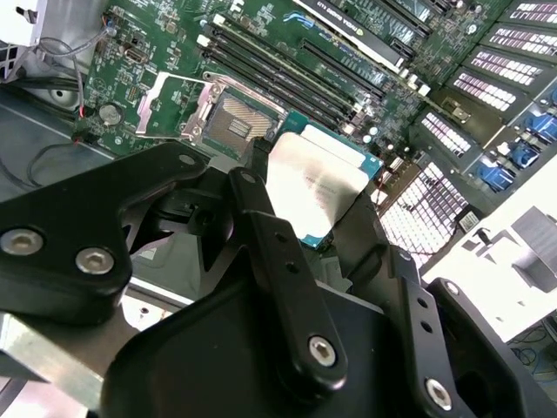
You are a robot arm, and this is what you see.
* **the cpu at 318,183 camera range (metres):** 0.155
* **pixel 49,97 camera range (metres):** 0.344
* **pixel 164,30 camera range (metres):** 0.295
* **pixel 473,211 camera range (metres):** 0.230
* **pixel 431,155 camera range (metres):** 0.316
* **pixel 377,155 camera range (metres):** 0.345
